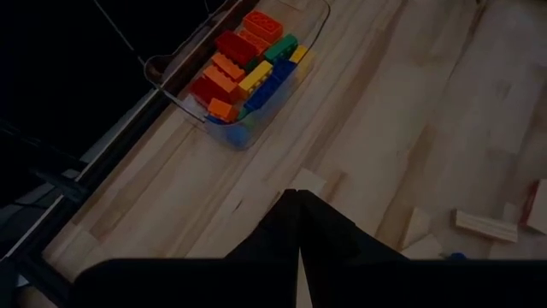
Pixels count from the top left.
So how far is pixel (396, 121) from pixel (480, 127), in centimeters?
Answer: 13.7cm
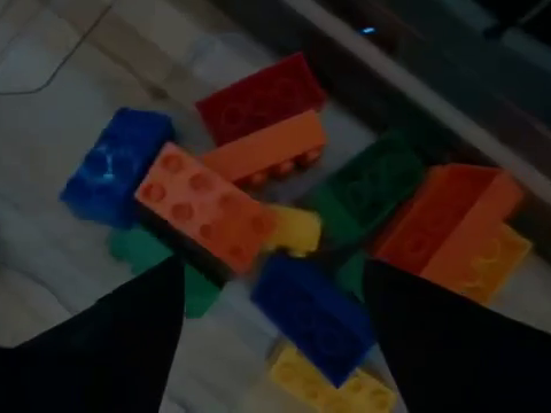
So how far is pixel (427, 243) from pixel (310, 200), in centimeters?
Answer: 6.0cm
